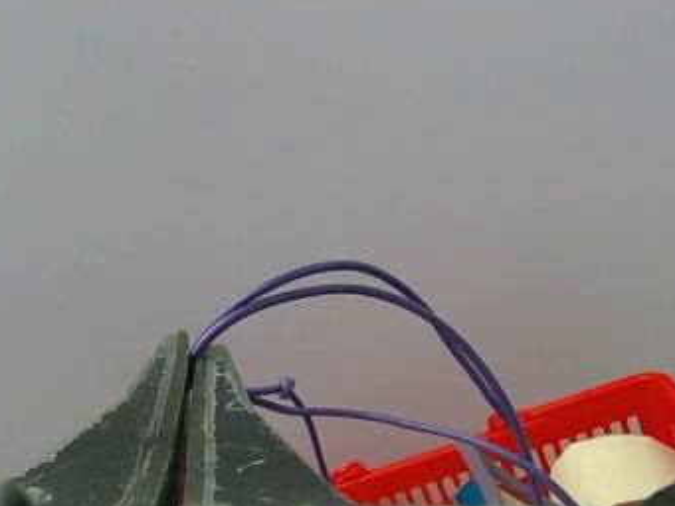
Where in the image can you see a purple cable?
[343,265]

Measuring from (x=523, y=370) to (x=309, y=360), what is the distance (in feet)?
0.83

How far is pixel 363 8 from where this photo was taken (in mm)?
755

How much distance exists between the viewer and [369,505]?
751mm

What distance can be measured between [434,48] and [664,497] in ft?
1.79

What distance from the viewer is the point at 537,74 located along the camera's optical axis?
842 mm

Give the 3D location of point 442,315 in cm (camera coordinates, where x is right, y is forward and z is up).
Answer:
(10.8, 83.6, -6.6)

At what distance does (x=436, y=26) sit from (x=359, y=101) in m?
0.11

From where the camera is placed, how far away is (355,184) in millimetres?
775

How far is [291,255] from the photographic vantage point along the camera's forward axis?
2.488ft

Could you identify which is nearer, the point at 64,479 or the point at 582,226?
the point at 64,479

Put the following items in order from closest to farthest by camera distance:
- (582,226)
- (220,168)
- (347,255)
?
(220,168) → (347,255) → (582,226)

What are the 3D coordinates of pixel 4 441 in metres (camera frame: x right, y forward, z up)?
(-0.302, 0.668, -0.172)

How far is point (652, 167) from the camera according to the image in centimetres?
91.8

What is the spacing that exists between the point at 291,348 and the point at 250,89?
25.6cm

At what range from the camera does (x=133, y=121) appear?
26.76 inches

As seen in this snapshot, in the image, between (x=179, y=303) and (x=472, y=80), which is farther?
(x=472, y=80)

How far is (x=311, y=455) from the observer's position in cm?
80.3
